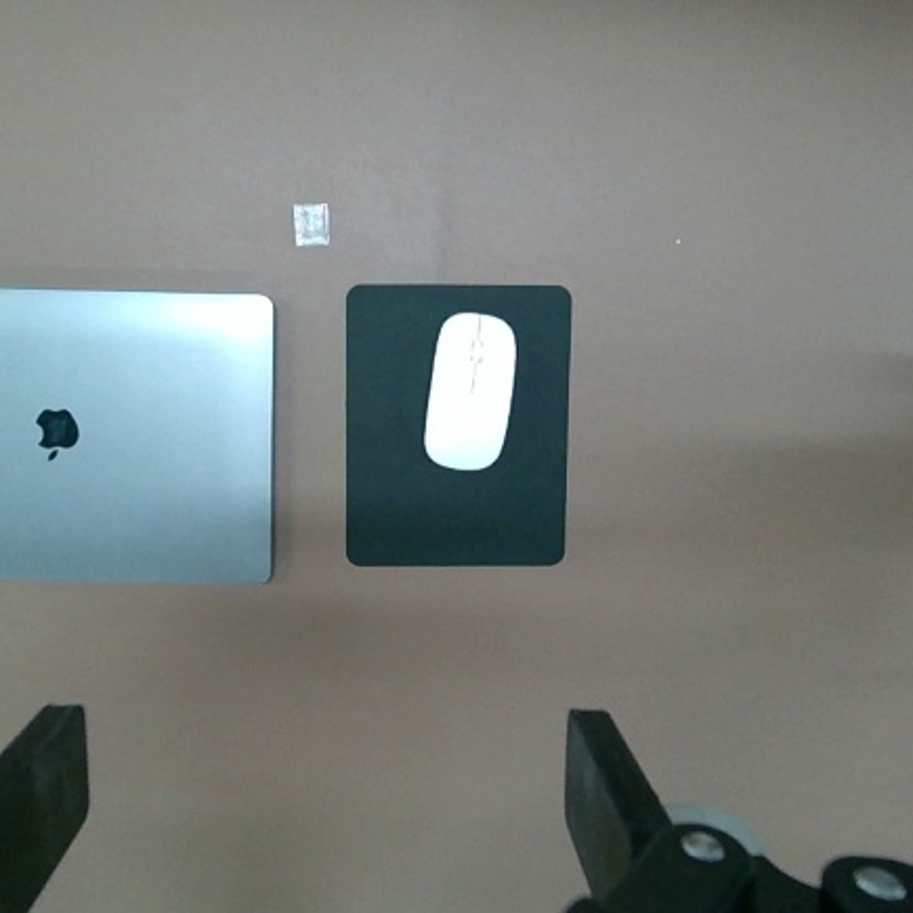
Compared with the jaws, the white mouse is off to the right.
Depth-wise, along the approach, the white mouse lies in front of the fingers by 0.435 m.
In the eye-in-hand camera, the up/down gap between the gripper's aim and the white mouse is 0.046 m up.
